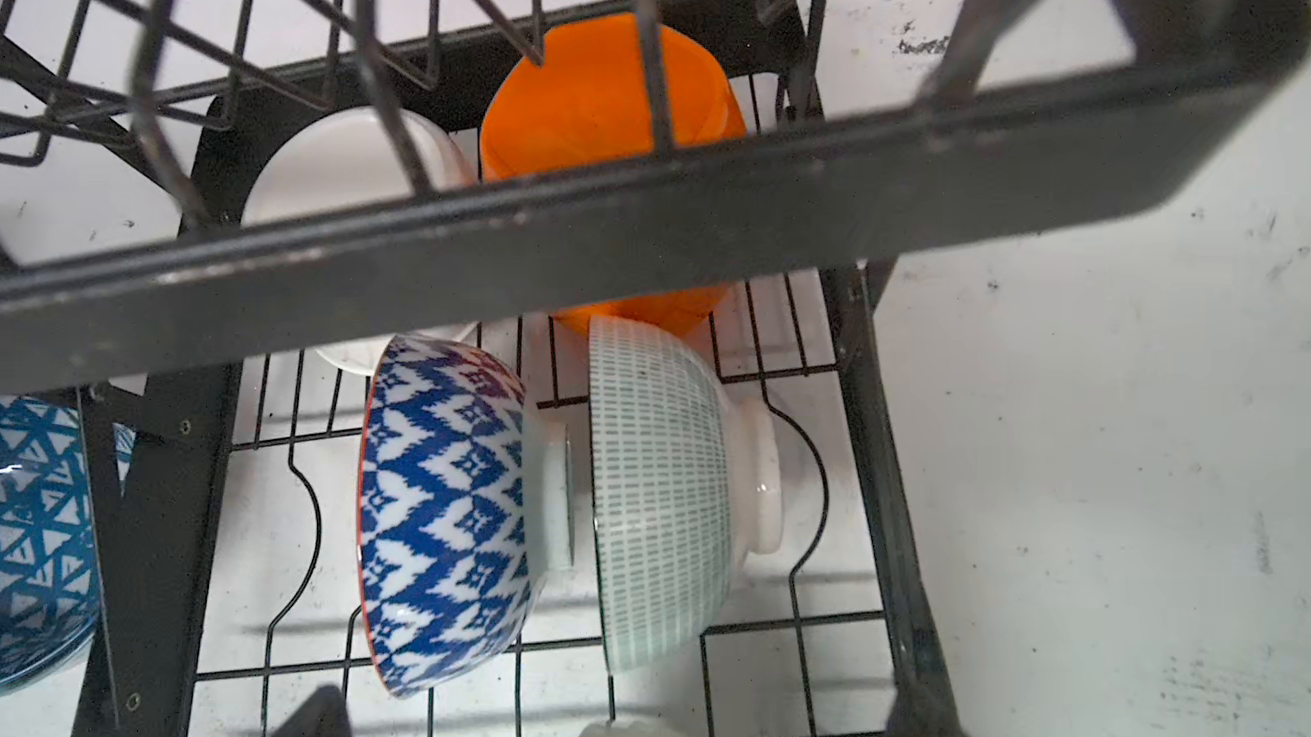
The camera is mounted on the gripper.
Input: Panning which way, right or left, would bring the blue-patterned bowl at pixel (439, 483) through the centre of the view before it exits? Format: JSON
Output: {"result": "left"}
Input: From the viewpoint of someone looking back toward the camera, is the blue-patterned bowl at pixel (439, 483) on their right or left? Format: JSON
Output: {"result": "right"}
